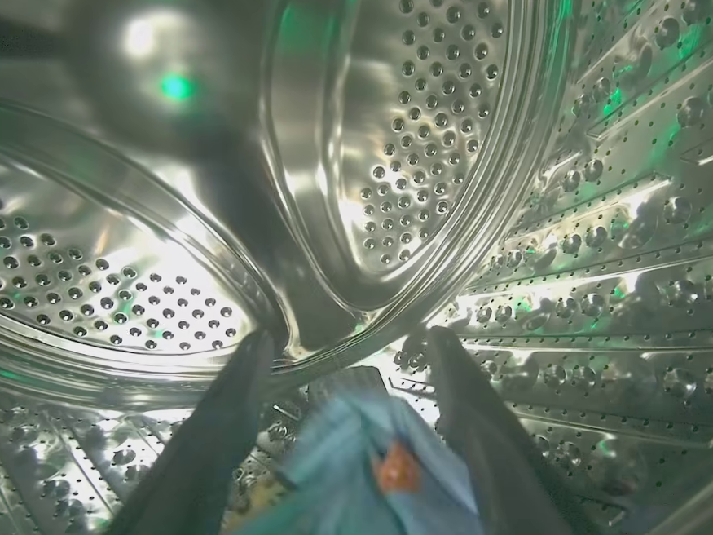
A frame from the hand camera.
Checking point (605,464) against point (395,291), the farther from the camera turns out to be point (395,291).
The segment joining point (18,344) and point (395,291) has a length of 30.3 centimeters.
Along the camera's viewing axis, point (608,333) is 22.1 centimeters out.
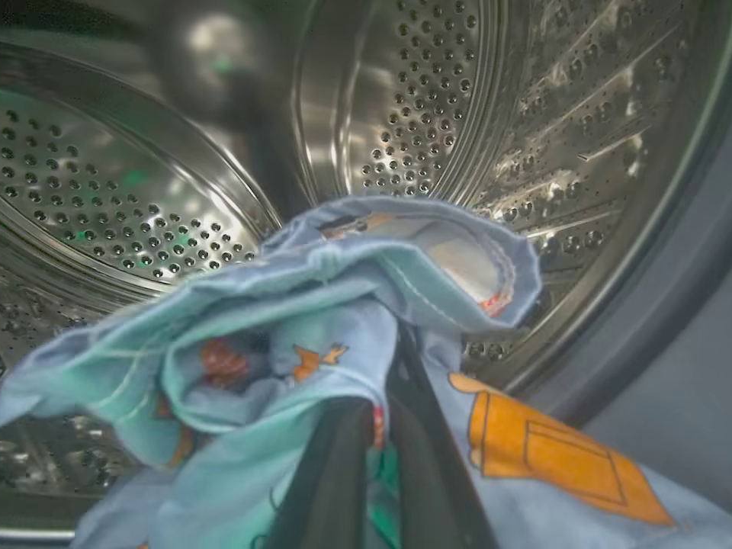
Checking point (75,74) against point (144,270), the farther from the camera turns out to be point (144,270).
The segment joining point (129,70) and point (75,74) has a length of 4.0 centimeters.
Along the camera's viewing axis, point (669,34) is 19.7 centimeters out.
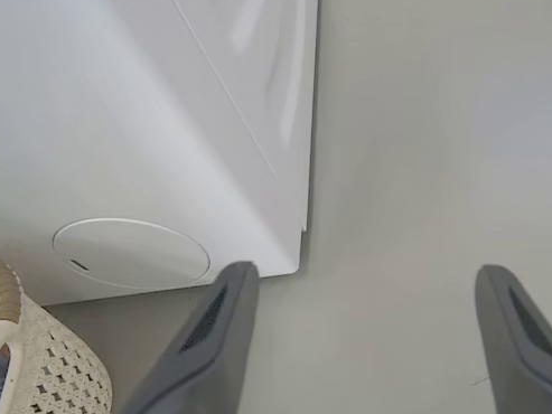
Checking point (125,197) against point (122,53), the farther from the camera turns out to be point (125,197).
The segment joining point (276,307) and point (122,53) has a length of 24.8 centimeters.
Along the camera's viewing axis, point (41,148) is 31.5 centimeters out.
